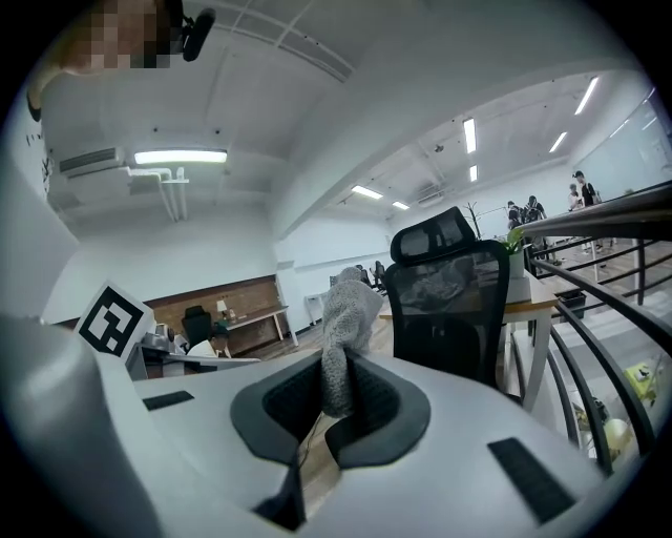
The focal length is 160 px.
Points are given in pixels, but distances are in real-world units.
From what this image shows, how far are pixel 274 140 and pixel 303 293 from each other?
3.093 m

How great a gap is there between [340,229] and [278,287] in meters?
2.627

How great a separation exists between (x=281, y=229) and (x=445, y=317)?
301.2 centimetres

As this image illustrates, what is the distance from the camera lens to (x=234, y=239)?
275.5cm

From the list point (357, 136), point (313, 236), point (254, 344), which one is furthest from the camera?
point (313, 236)

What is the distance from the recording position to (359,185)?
129.98 inches

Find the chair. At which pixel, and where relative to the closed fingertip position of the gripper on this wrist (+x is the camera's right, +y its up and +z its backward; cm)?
(450,298), offset (40.8, -4.5, -38.3)

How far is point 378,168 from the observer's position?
11.536ft

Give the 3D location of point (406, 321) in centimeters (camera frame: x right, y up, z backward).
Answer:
(29.7, -21.5, -63.6)

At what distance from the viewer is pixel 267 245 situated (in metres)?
3.186

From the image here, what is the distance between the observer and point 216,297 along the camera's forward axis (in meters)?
2.448

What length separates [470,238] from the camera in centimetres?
41.4

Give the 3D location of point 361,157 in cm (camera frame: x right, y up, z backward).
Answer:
(26.0, 124.5, -150.4)

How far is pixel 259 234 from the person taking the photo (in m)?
3.108

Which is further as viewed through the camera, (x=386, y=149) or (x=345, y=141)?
(x=345, y=141)

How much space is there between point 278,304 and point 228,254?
4.663 feet

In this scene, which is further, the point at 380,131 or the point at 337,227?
the point at 337,227

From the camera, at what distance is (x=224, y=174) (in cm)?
183.4
